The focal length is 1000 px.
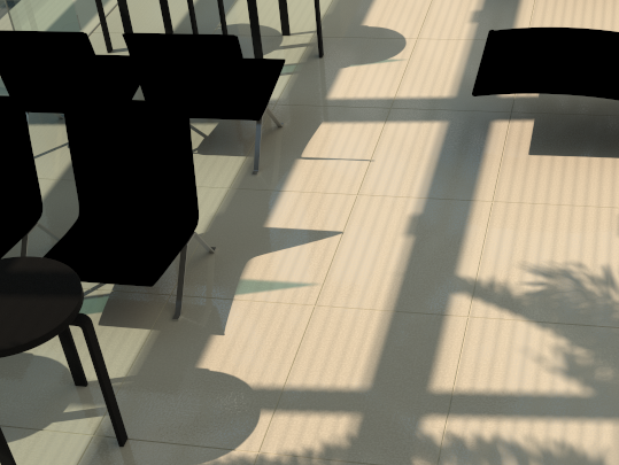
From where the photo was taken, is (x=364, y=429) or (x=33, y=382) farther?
(x=33, y=382)

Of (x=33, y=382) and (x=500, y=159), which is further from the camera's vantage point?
(x=500, y=159)

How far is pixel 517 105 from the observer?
716cm

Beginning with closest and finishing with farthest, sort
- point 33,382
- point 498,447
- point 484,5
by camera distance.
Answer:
1. point 498,447
2. point 33,382
3. point 484,5

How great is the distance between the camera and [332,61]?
8.00 metres

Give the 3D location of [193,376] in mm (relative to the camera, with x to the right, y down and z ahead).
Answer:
(-583, 705, 5022)

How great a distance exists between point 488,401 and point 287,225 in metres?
1.94

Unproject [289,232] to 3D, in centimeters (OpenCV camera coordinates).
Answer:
(-11, 1, 606)

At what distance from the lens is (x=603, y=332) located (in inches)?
198

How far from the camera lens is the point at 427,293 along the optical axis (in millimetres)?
5438

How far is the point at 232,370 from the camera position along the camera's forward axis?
5034mm

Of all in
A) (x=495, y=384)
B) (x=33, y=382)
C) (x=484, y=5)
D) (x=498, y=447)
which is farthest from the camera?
(x=484, y=5)

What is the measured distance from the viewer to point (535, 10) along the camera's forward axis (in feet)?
27.7

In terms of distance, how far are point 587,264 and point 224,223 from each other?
2.14 metres

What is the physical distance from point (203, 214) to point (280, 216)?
480 mm

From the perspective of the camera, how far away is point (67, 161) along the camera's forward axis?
277 inches

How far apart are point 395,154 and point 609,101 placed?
1542mm

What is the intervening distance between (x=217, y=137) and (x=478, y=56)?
208cm

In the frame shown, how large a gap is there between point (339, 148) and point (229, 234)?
45.3 inches

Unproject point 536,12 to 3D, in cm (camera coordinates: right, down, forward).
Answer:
(178, -166, 843)

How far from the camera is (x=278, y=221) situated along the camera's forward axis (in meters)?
6.19

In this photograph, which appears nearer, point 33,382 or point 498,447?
point 498,447

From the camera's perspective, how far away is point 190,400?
16.0ft
